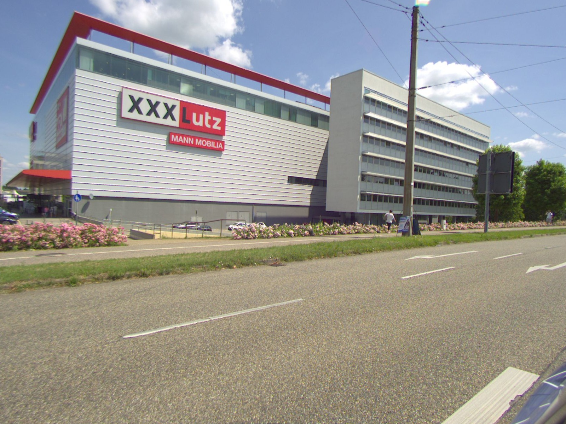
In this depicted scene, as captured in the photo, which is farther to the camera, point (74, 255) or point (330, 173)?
point (330, 173)

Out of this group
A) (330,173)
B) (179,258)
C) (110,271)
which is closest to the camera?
(110,271)

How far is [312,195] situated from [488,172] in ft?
178

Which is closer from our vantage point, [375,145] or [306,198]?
[375,145]

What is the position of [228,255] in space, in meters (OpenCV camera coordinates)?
(-1.51, 1.16, 9.69)

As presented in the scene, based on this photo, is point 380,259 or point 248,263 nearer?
point 248,263

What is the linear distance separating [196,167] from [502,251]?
2079 inches

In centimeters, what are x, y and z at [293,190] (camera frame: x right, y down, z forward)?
(220, -450, 7516)

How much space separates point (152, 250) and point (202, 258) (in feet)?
8.43

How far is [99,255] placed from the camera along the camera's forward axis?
9.44 meters

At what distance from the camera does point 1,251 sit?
9.99 metres

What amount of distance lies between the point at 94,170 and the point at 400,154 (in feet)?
180

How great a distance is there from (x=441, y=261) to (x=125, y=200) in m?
51.2

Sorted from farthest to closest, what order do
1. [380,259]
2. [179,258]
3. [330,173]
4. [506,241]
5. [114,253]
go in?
[330,173] > [506,241] > [380,259] > [114,253] > [179,258]

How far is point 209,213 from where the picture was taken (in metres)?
62.4

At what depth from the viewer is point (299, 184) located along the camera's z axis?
76.3 m

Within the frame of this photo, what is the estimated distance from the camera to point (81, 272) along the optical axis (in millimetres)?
7017

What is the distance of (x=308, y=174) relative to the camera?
3067 inches

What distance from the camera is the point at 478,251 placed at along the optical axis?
13.7 m

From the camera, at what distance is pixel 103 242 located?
11.9 metres

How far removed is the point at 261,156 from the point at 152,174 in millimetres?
22165

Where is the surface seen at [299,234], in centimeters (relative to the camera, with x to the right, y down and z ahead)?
(85, 109, 1801)

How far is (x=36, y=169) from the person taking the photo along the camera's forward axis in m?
45.4
